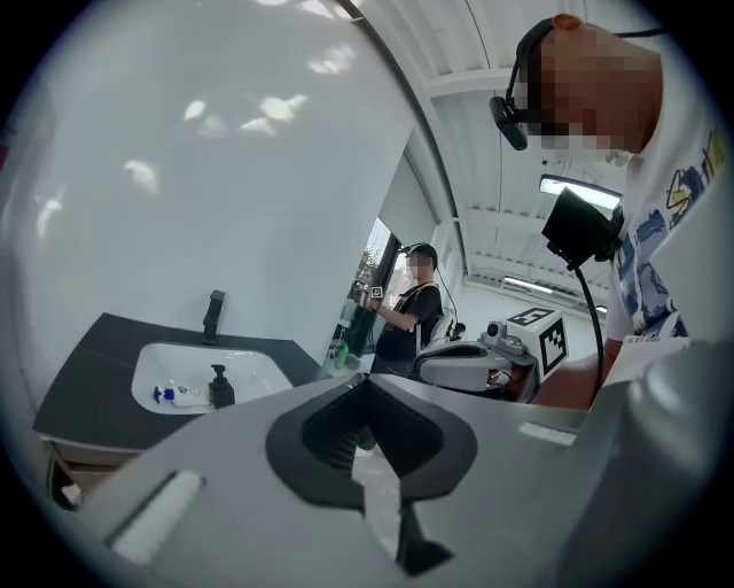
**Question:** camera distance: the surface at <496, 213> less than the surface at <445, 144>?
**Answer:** Nope.

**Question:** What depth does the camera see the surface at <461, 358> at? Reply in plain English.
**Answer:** Close to 0.16 meters.

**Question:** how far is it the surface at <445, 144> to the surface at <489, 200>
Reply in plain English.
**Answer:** Around 1.24 meters.

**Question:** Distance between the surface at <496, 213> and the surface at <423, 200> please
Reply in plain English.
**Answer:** That's roughly 1.32 meters.

